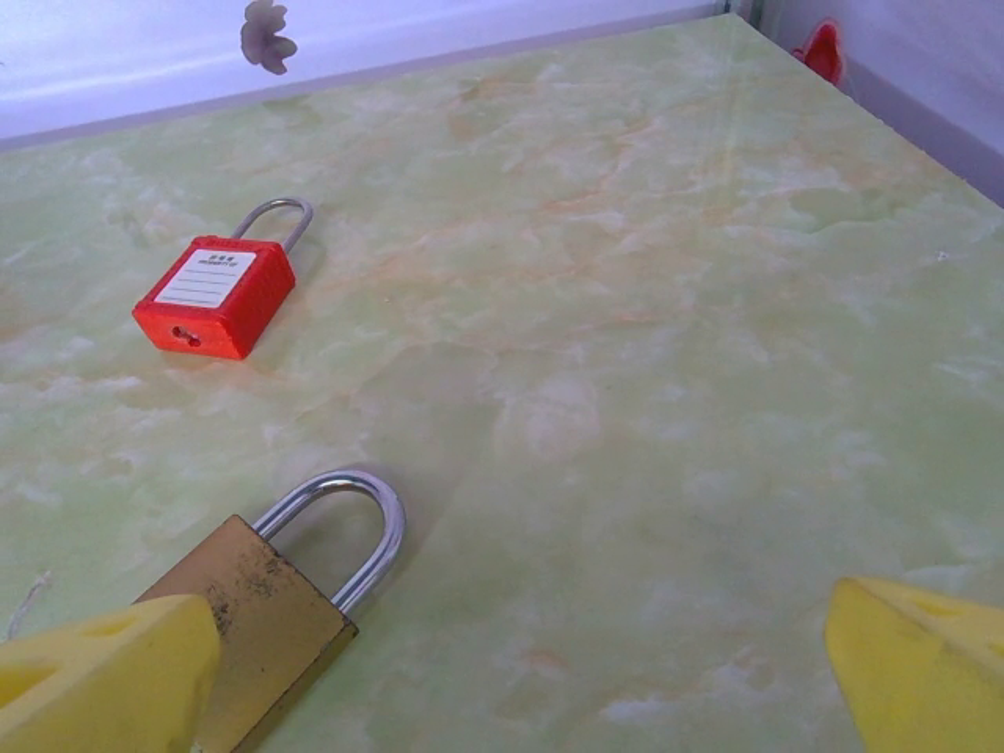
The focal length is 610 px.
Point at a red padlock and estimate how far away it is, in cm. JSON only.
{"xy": [221, 294], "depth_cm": 21.8}
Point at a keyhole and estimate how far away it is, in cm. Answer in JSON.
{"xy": [179, 333], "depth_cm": 22.3}
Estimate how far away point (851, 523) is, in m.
0.165
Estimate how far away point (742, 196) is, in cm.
26.4
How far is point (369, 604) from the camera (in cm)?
16.1
